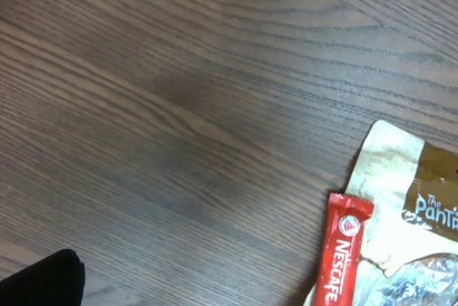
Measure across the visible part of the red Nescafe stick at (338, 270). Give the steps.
True size ≈ 2.7 cm
Opposite edges: (320, 267), (356, 273)
Size in the image = √((356 - 320)² + (273 - 267)²) = 36 px
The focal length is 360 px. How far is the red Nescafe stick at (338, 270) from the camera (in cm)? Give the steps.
Distance = focal length × true size / size in the image = 360 × 2.7 / 36 = 27.0 cm
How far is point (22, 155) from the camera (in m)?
0.28
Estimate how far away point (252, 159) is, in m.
0.28
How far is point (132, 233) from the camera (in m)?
0.29
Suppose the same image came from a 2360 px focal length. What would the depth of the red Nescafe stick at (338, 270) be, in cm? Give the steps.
Distance = focal length × true size / size in the image = 2360 × 2.7 / 36 = 177.0 cm
